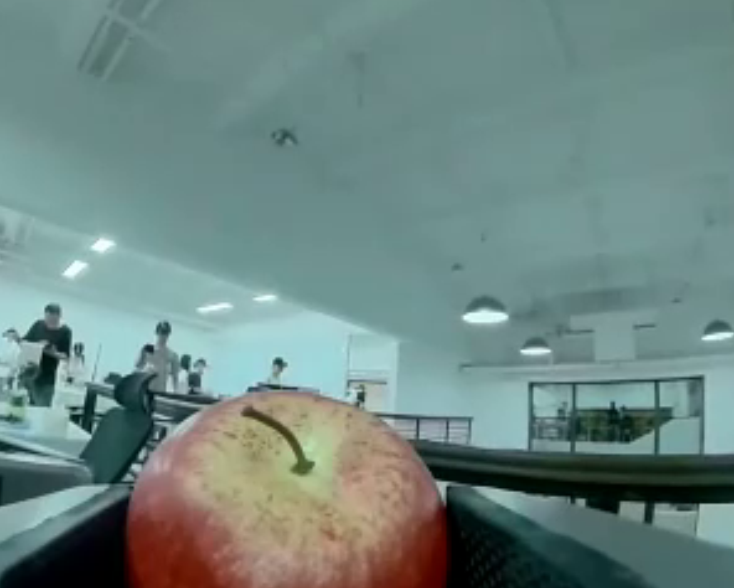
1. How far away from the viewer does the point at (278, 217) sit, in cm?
Roughly 382.9 cm.
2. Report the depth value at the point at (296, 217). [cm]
398.7 cm from the camera.
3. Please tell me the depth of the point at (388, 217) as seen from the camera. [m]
Approximately 4.784 m.
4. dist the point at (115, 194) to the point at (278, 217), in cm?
The distance is about 168.3 cm.
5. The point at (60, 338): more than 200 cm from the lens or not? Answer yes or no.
yes
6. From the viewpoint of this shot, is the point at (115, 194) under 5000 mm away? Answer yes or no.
yes
